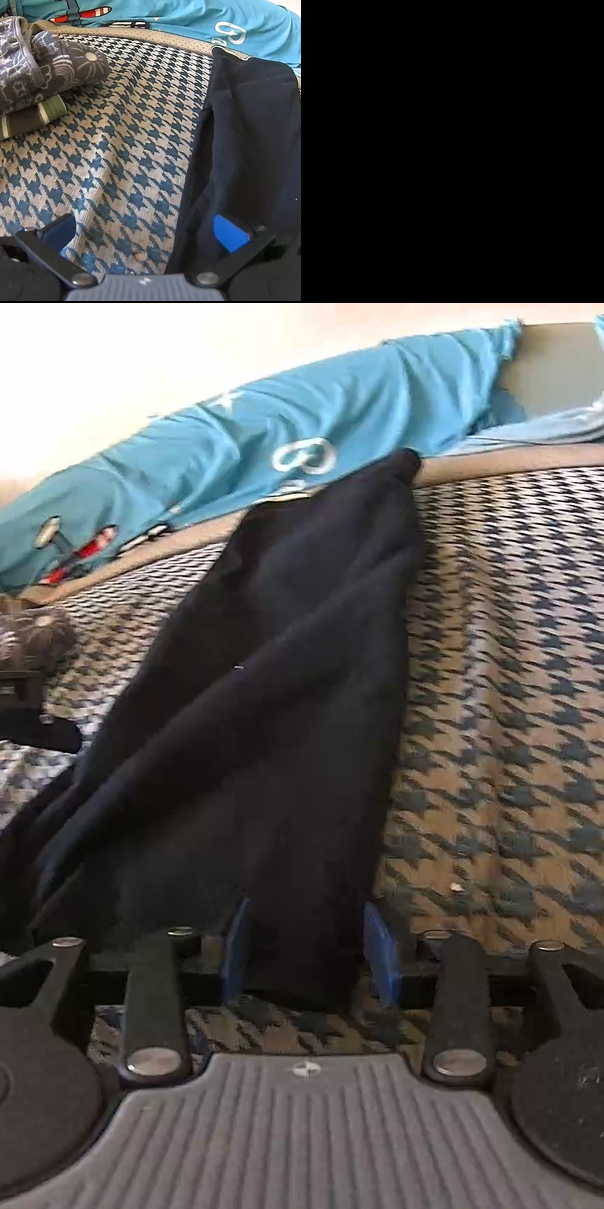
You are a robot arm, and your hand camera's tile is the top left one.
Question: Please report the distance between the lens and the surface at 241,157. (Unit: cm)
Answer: 22.8 centimetres

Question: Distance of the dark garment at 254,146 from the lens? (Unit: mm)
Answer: 246 millimetres

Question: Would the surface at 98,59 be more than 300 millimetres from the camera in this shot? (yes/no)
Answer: no

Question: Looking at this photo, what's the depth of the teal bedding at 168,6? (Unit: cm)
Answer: 39.1 centimetres

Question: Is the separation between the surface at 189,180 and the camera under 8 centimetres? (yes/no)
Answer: no

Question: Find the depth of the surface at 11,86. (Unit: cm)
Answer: 16.6 centimetres

